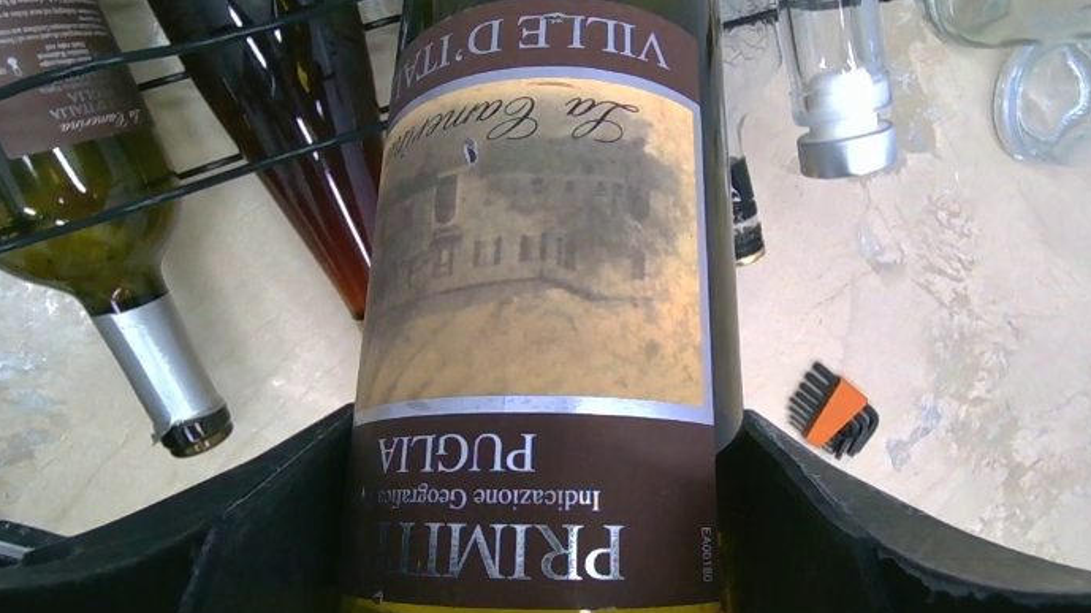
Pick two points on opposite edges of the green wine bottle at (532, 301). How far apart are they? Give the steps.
True span ~ 6.3 cm
Edges: (369, 301), (733, 301)
Span in pixels = 733 - 369 = 364 px
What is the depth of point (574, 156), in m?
0.111
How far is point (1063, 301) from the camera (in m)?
0.540
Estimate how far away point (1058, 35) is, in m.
0.382
